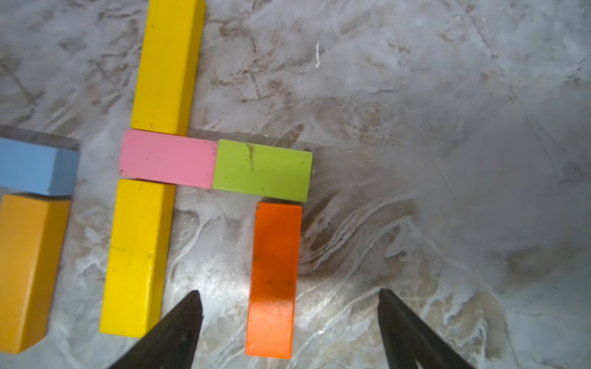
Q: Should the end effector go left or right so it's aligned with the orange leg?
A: Hmm, left.
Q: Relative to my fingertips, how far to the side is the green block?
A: It comes to 19 millimetres to the left.
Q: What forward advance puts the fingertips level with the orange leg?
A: The orange leg: 28 millimetres.
